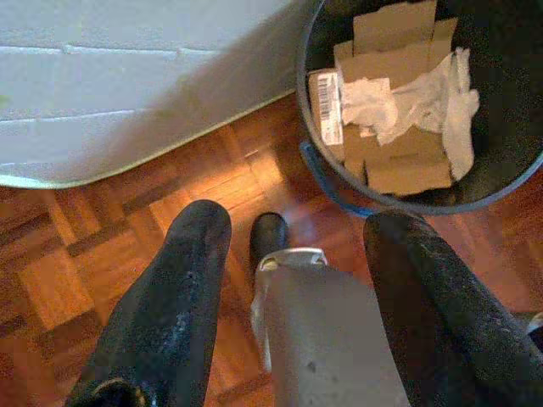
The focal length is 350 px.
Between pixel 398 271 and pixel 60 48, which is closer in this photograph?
pixel 398 271

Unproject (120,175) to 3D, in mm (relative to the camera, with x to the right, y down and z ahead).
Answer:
(-271, -50, 607)

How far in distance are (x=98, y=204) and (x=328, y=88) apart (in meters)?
0.442

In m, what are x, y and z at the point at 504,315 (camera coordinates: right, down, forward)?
(0.042, 0.020, 0.061)

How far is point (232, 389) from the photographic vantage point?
61.8 centimetres

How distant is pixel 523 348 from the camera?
0.056 metres

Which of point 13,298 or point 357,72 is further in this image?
point 13,298

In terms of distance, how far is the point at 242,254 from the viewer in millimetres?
626

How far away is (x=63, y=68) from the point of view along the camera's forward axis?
264mm

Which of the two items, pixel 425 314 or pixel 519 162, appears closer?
pixel 425 314

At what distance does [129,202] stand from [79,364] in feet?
1.013

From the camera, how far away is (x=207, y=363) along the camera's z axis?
7.3 centimetres

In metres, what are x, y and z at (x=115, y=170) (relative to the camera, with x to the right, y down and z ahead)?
(-0.268, -0.057, 0.582)

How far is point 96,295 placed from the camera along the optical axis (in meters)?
0.615

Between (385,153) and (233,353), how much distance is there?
0.433 metres

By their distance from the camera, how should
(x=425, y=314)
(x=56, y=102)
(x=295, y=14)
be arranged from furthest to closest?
(x=295, y=14) > (x=56, y=102) > (x=425, y=314)

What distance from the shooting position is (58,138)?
37.2 cm

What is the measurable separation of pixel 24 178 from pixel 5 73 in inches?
9.29

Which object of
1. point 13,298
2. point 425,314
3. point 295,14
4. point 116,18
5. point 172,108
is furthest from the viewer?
point 13,298

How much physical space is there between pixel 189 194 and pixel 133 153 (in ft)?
0.402

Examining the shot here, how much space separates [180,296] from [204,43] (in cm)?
32.4

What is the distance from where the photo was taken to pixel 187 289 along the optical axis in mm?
64

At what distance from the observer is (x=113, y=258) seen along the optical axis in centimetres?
61.2
